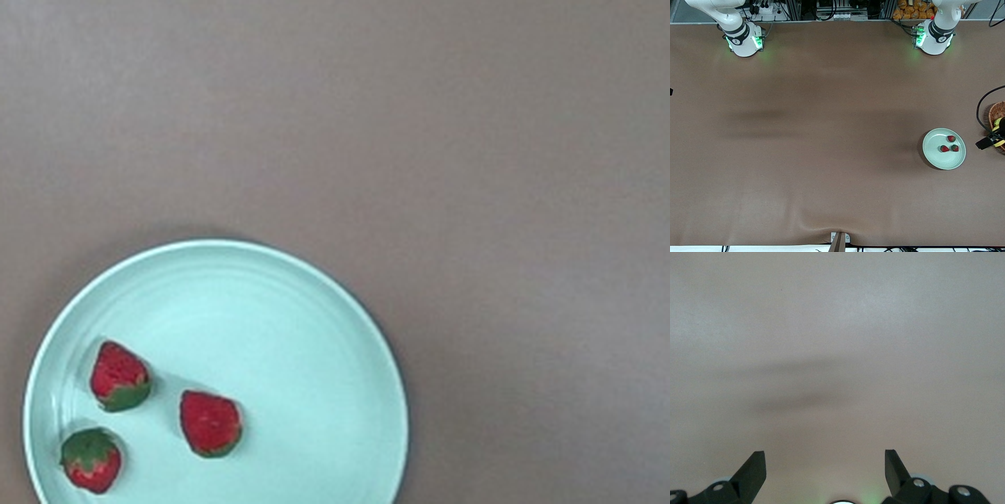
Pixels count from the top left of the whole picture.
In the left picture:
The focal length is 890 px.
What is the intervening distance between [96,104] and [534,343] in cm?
26.4

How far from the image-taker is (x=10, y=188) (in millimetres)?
455

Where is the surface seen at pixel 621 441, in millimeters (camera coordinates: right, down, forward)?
(153, 103, 492)

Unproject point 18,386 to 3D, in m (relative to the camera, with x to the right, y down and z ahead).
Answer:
(-0.172, 0.073, 0.463)

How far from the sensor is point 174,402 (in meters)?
0.465

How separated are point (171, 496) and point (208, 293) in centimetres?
11.3

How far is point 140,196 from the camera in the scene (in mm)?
462

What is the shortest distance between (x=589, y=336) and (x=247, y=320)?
18.2cm

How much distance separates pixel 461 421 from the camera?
48.4cm

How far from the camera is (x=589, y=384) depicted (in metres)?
0.488

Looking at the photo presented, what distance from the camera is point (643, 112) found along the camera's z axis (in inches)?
18.90

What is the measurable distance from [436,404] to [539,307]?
0.246 feet

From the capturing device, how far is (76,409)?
0.455 m

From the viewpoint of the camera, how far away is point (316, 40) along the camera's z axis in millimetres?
464

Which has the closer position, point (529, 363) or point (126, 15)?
point (126, 15)

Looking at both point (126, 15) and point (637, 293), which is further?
point (637, 293)

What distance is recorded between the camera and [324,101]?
1.530 ft

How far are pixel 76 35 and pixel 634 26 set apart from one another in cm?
28.6

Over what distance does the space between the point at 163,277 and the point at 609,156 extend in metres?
0.240

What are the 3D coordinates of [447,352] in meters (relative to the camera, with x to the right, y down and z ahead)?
(0.059, 0.054, 0.481)
